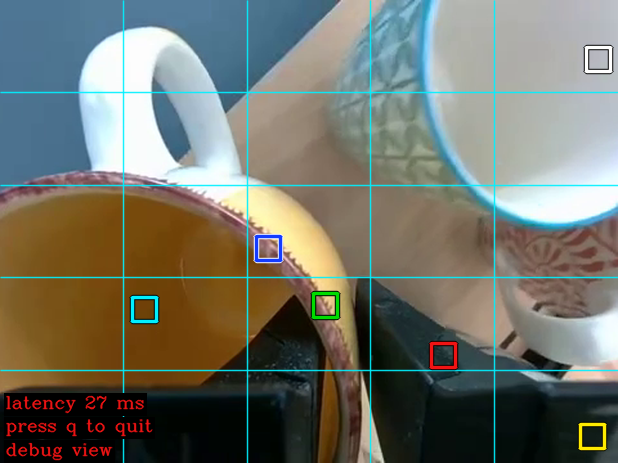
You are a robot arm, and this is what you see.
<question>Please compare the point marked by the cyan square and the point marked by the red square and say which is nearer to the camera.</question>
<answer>The point marked by the red square</answer>
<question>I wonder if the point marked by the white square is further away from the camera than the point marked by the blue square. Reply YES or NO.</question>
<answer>YES</answer>
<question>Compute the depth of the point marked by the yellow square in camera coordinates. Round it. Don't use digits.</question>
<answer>Four centimetres</answer>
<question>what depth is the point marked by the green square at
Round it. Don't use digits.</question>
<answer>Seven centimetres</answer>
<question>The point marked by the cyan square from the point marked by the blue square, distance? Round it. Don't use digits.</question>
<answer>Nine centimetres</answer>
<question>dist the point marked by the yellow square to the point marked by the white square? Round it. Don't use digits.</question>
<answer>Fourteen centimetres</answer>
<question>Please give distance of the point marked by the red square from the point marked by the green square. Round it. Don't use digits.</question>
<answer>Two centimetres</answer>
